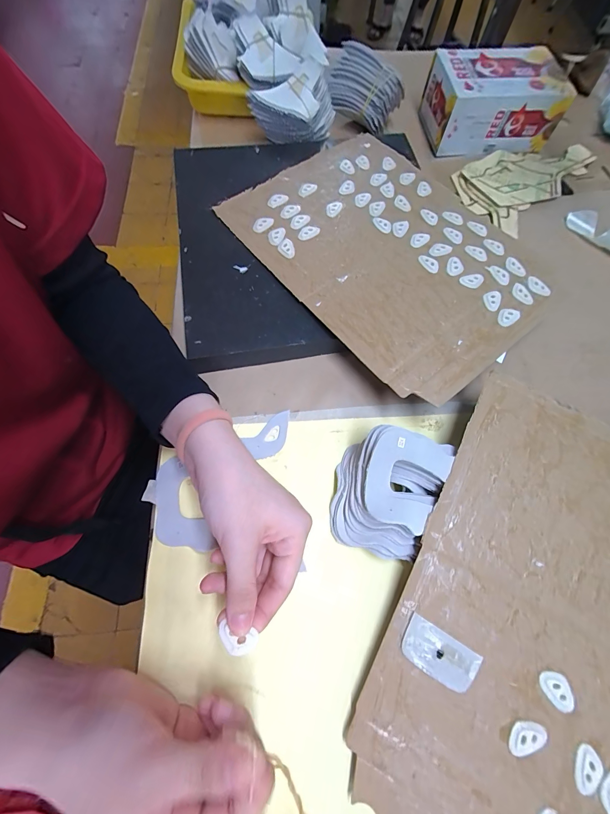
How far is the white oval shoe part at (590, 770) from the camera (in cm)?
19.8
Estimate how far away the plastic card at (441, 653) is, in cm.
21.7
